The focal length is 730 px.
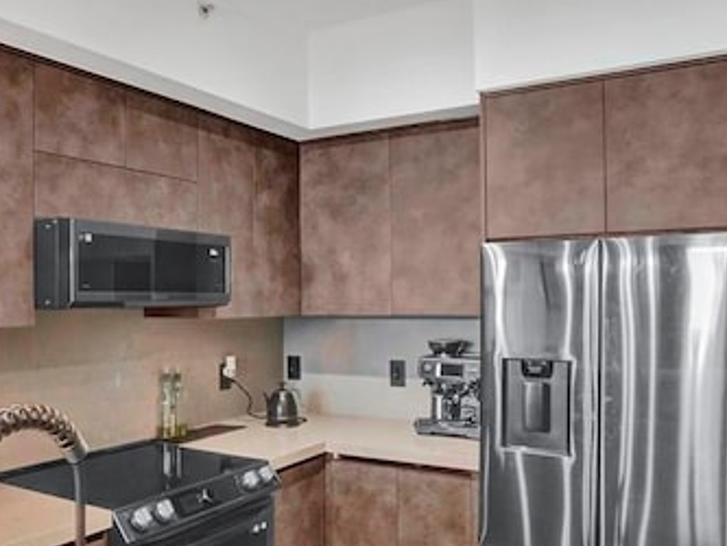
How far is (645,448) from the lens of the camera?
2.26 m

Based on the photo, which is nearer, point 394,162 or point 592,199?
point 592,199

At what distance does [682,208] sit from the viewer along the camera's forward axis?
7.90ft

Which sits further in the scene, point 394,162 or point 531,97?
point 394,162

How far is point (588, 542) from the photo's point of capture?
2311 millimetres

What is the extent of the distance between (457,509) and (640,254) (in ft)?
3.70

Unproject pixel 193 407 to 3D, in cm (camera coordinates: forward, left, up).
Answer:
(321, 77, -60)

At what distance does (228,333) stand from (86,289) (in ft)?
4.35

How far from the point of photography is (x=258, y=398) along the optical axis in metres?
3.62

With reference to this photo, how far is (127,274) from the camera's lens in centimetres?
234

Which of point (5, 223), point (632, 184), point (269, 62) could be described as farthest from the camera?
point (269, 62)

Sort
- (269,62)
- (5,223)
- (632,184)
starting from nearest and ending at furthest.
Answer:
(5,223)
(632,184)
(269,62)

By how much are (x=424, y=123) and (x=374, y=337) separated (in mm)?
1053

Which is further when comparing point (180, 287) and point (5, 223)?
point (180, 287)

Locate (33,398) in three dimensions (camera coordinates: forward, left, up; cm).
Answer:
(247, 117, -44)

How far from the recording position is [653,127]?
96.9 inches

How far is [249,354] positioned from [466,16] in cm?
181

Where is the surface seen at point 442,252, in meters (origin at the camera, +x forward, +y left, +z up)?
(3.13, -0.32, 0.08)

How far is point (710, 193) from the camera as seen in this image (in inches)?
93.7

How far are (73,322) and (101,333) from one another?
0.52ft

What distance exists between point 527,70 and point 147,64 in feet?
4.18

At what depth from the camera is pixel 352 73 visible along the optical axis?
3.16 metres

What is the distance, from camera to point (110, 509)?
6.47 ft
